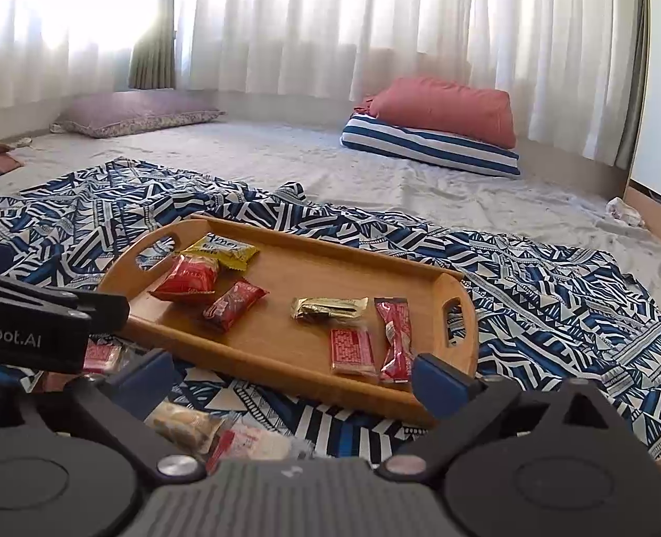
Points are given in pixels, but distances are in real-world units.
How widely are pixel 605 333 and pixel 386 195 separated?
0.559 m

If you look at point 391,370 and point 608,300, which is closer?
point 391,370

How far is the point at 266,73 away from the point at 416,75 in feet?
2.231

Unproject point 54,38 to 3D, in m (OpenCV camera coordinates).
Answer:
(-1.059, -0.908, 1.046)

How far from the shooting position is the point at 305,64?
62.56 inches

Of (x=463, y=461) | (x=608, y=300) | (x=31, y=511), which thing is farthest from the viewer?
(x=608, y=300)

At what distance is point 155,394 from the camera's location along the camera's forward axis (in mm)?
106

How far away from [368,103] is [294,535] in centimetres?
159.8

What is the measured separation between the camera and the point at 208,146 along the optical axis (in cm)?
111.4

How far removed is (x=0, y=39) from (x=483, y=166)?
177.9 cm

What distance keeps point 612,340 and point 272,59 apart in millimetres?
1706

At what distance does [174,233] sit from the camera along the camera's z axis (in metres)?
0.452

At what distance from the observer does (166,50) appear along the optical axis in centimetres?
154.3

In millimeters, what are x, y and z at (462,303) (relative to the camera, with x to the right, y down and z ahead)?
(141, 37, 399)

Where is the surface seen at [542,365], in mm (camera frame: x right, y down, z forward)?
(226, 102, 362)

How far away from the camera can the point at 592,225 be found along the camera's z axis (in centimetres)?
91.9

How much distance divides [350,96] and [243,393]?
5.084ft

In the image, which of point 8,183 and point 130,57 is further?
point 130,57

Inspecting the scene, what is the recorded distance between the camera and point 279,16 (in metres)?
1.503

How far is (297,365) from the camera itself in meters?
0.319

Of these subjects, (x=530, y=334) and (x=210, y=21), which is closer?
(x=530, y=334)

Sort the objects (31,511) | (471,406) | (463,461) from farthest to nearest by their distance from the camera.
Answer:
(471,406) → (463,461) → (31,511)

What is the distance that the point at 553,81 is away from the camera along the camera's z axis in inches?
53.08
